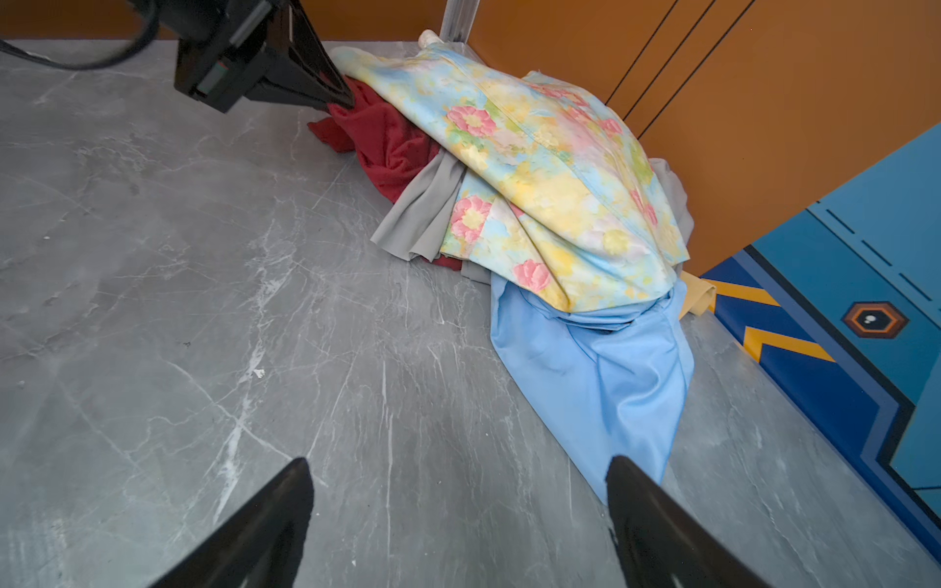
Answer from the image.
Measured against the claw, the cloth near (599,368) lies right.
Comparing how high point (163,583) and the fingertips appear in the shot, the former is lower.
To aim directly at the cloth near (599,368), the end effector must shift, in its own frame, down.
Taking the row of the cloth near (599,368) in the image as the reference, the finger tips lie below it.
